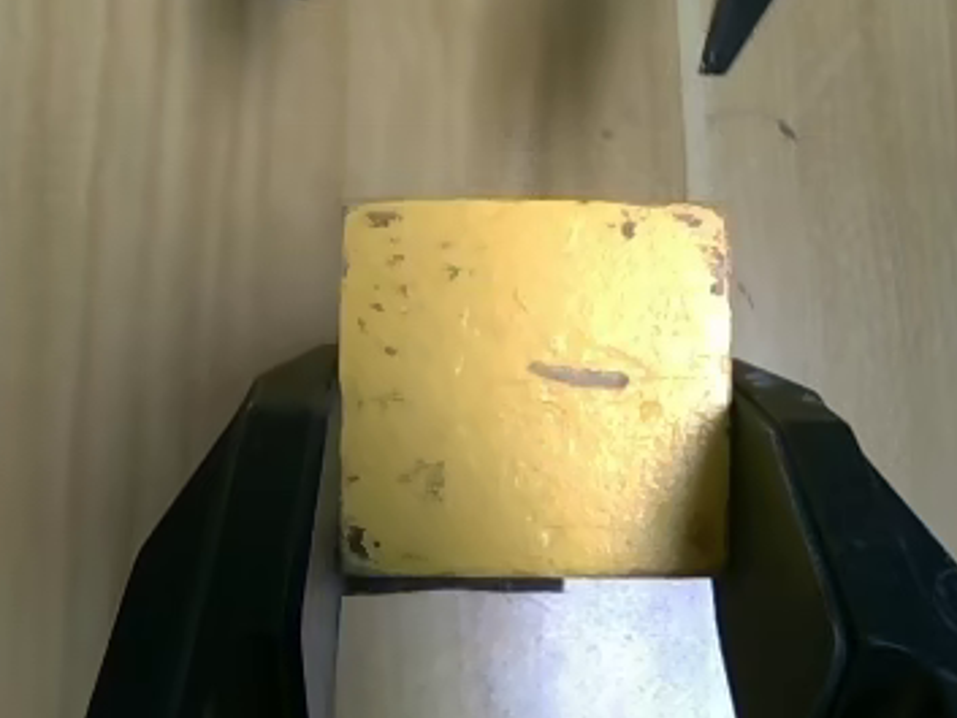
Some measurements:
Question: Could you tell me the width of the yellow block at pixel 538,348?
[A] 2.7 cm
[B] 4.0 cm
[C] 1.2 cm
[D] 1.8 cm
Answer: [B]

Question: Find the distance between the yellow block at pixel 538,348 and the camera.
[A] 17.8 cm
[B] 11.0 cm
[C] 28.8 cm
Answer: [B]

